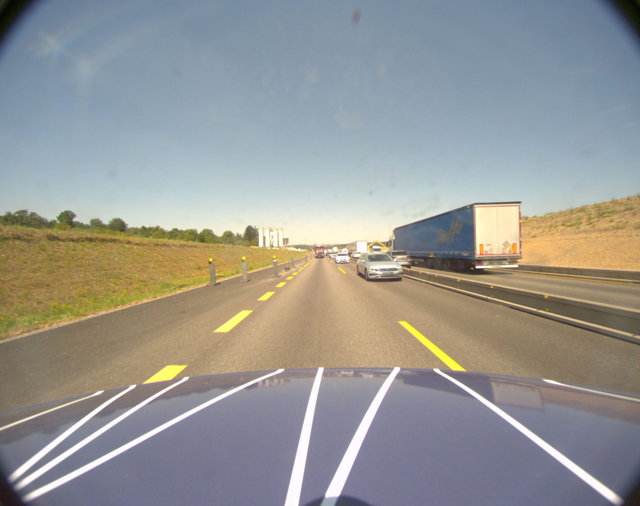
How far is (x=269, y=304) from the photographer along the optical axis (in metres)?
7.50

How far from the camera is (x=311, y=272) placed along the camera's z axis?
19.1 m

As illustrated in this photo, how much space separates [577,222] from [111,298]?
66145 millimetres

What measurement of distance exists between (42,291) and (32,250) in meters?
3.42

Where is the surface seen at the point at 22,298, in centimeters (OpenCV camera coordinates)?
(-1013, 145, 762)

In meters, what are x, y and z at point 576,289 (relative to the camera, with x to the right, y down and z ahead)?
(9.63, 1.29, 8.47)

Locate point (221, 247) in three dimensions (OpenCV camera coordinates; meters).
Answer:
(-13.28, -1.00, 30.04)

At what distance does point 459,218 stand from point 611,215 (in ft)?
158

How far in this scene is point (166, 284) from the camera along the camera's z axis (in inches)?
522

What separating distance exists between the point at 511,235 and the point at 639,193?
53.0 m

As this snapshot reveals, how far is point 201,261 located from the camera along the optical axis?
2110 cm

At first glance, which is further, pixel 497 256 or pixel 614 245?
pixel 614 245

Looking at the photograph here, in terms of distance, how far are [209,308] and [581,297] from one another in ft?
39.1

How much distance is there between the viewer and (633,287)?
8426 millimetres

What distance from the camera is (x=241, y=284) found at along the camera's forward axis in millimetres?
12677

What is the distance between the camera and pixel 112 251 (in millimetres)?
13773

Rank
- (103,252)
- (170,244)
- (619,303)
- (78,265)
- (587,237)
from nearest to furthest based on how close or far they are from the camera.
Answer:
1. (619,303)
2. (78,265)
3. (103,252)
4. (170,244)
5. (587,237)

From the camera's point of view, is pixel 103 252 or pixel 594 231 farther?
pixel 594 231

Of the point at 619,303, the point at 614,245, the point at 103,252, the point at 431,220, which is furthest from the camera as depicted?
the point at 614,245

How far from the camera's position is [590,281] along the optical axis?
982 cm

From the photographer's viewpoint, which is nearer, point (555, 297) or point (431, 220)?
point (555, 297)

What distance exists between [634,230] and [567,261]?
26.1 feet

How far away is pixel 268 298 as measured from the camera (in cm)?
847
